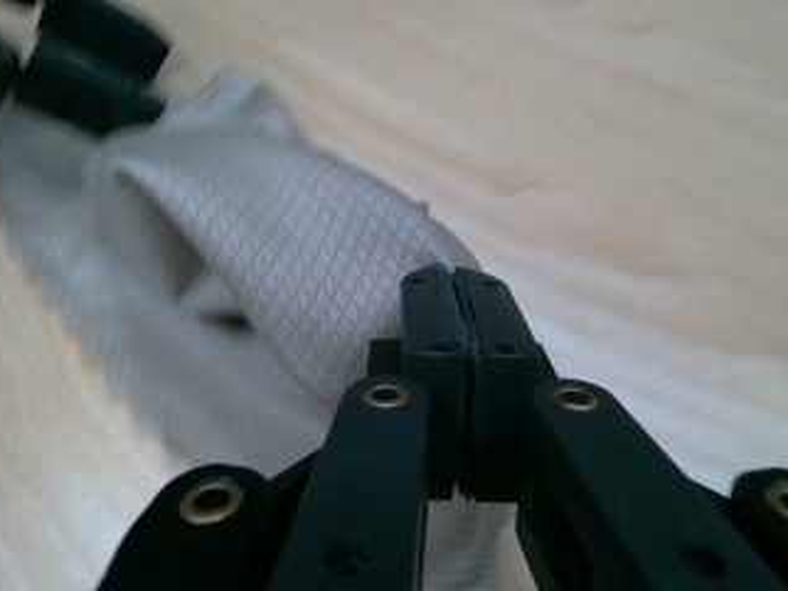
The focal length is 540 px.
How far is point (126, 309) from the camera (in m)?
0.15
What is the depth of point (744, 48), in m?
0.21
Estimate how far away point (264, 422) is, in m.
0.12
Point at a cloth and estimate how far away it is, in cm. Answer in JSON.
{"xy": [193, 225], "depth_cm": 12.3}
